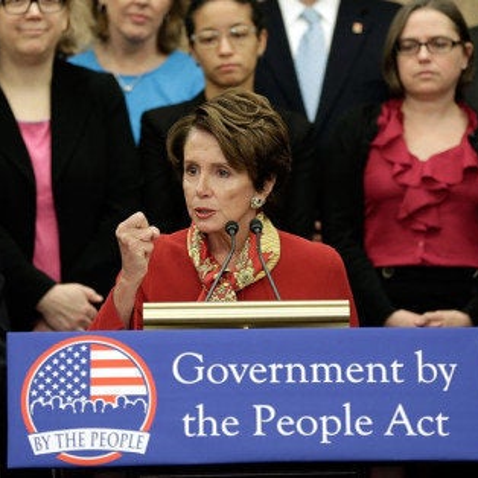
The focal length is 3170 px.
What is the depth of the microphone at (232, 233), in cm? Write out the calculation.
Edge pixels: (231, 221), (210, 300)
Actual span across the line of sight ~ 21.9 cm
Span in the image = sqrt((231 - 210)**2 + (300 - 221)**2) = 82 px
Depth = focal length * actual span / span in the image = 3170 * 21.9 / 82 = 846.6 cm
